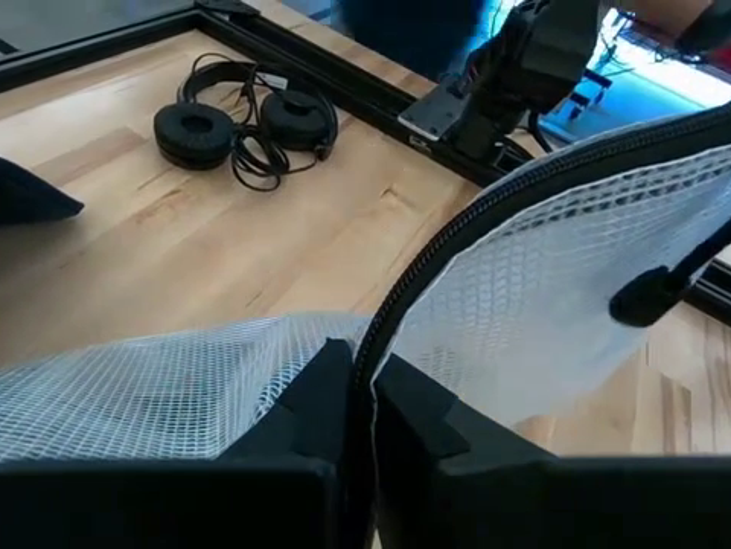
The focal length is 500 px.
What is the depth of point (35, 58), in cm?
45.7
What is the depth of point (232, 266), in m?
0.37
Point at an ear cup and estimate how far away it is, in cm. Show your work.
Position in the image: (192, 127)
Edge pixels: (154, 135), (232, 135)
Apparent size = 232 - 154 = 78 px
Real size ≈ 6.6 cm
Depth = focal length * real size / apparent size = 500 * 6.6 / 78 = 42.3 cm
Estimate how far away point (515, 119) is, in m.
0.49
